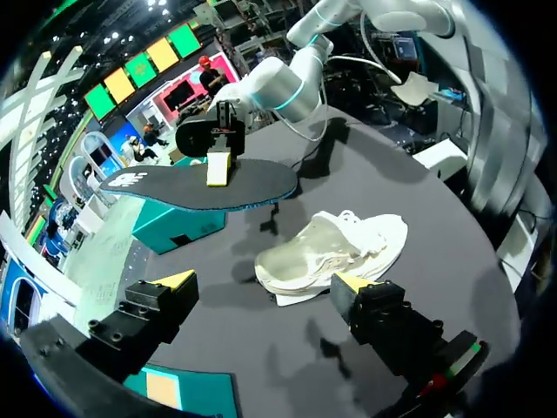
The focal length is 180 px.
Query: Please report the distance between the lens and pixel (338,211).
[a] 94.5 inches
[b] 16.4 inches
[c] 29.4 inches
[d] 52.7 inches
Result: b
Query: Please report the distance between the lens and pixel (231,278).
[a] 15.9 inches
[b] 23.8 inches
Result: a
Query: Please report the distance between the lens and pixel (365,185).
[a] 17.0 inches
[b] 4.8 inches
[c] 9.0 inches
[d] 32.0 inches
Result: a
Query: Please report the distance between the lens and pixel (258,326).
[a] 110.5 inches
[b] 52.7 inches
[c] 25.1 inches
[d] 12.0 inches
Result: d
Query: Please report the distance between the lens and pixel (167,86).
[a] 167.3 inches
[b] 243.0 inches
Result: a
Query: Please report the distance between the lens and pixel (167,107).
[a] 182.6 inches
[b] 318.7 inches
[c] 104.7 inches
[d] 60.0 inches
Result: a
Query: Pixel (336,83) — depth?
[a] 78.8 inches
[b] 123.1 inches
[c] 192.2 inches
Result: a
